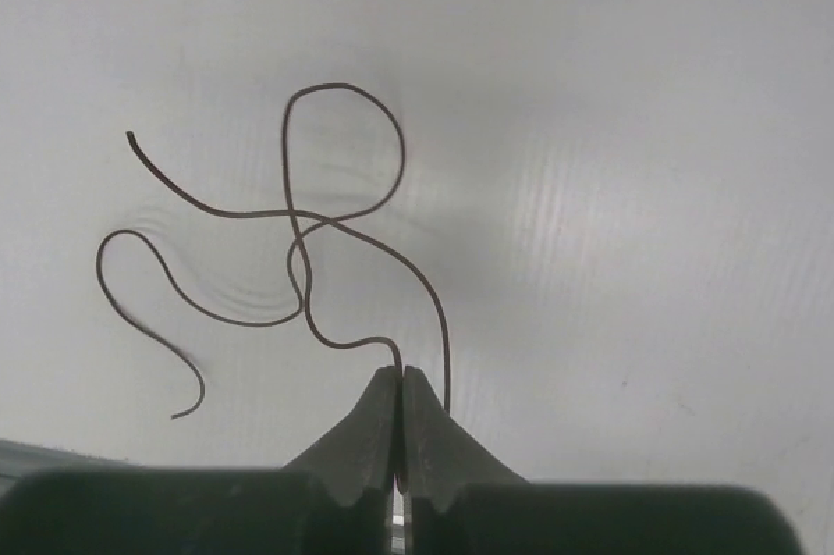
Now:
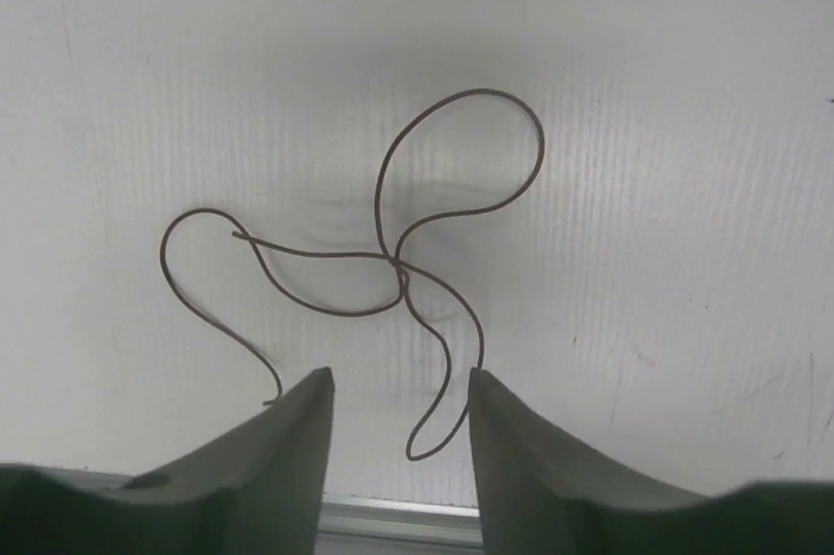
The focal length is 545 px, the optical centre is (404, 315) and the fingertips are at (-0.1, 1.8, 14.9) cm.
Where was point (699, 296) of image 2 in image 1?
[745, 356]
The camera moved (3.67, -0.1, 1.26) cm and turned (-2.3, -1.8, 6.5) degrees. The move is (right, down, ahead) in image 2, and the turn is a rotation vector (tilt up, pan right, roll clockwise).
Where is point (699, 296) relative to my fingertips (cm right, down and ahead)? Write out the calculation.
Same point in image 1: (745, 356)
Lens distortion: small
Corrected for the turn = (745, 356) rotated by (2.3, 1.8, -6.5) degrees = (770, 294)
Shift in x = 770 − 699 = 71 px
Pixels from centre = 770 − 404 = 366 px
Depth = (focal length × move right − pixels from centre × move ahead) / shift = (545 × 3.67 − 366 × 1.26) / 71 = (2000.15 − 461.16) / 71 = 1538.99 / 71 = 21.7 cm
Right of the camera = (x − centre x) × depth / focal length = (699 − 404) × 21.7 / 545 = 11.7 cm
Down from the camera = (y − centre y) × depth / focal length = (296 − 315) × 21.7 / 545 = -0.8 cm
Offset = (right, down, depth) − fingertips = (11.7, -0.8, 21.7) − (-0.1, 1.8, 14.9) = (11.8, -2.6, 6.8) cm
Is that point where the fingertips would close? no
